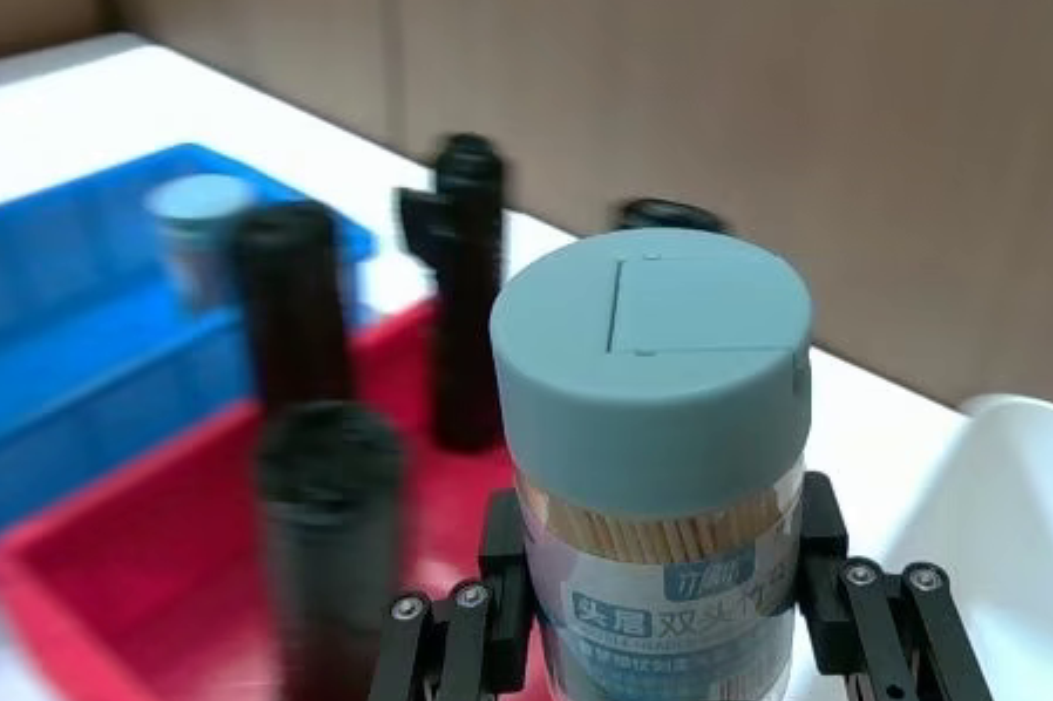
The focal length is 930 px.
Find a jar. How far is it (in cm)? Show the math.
Position in the image: (650, 348)
Endpoints: (519, 478), (799, 458)
Size in pixels = sqrt((799 - 519)^2 + (478 - 458)^2) = 281 px
Physical size: about 3.9 cm
Distance from the camera = focal length * physical size / size in pixels = 930 * 3.9 / 281 = 12.9 cm
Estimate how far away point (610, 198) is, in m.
0.624
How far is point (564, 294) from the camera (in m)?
0.133
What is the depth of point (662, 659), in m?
0.130
